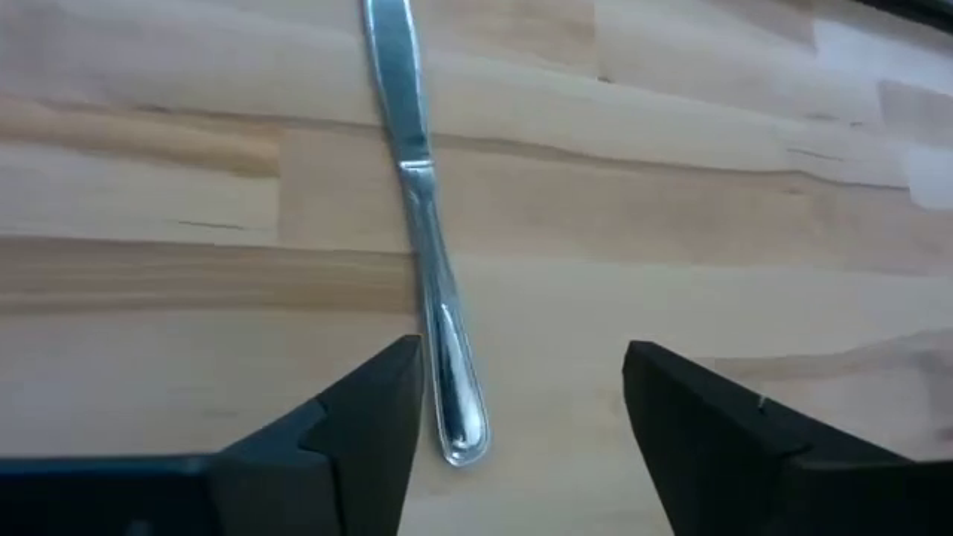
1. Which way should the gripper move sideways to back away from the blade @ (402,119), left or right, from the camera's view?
right
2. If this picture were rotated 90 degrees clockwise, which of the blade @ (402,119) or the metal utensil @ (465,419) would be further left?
the metal utensil
